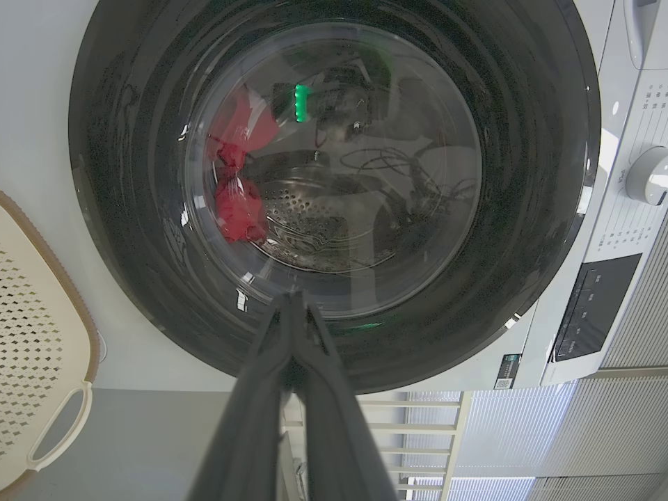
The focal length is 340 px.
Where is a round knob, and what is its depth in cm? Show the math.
Pixel: (659, 169)
Edge pixels: (650, 203), (666, 148)
Apparent span = sqrt((666 - 650)**2 + (203 - 148)**2) = 57 px
Actual span ~ 5.0 cm
Depth = focal length * actual span / apparent span = 340 * 5.0 / 57 = 29.8 cm
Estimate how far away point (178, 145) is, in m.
0.307
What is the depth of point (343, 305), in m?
0.391
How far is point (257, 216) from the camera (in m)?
0.406
